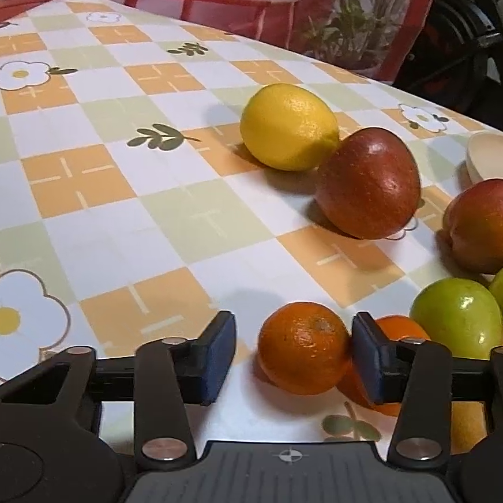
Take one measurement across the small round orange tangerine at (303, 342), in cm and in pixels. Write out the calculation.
True size ≈ 3.6 cm
Opposite edges: (303, 301), (303, 394)
Apparent size = 394 - 301 = 93 px
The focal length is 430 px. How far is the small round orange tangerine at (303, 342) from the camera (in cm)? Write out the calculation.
Depth = focal length · true size / apparent size = 430 · 3.6 / 93 = 16.6 cm
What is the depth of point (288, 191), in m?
0.27
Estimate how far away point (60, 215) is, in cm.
20.2
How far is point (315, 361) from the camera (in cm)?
15.0
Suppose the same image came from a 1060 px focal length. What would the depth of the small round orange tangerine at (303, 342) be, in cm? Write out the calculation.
Depth = focal length · true size / apparent size = 1060 · 3.6 / 93 = 41.0 cm
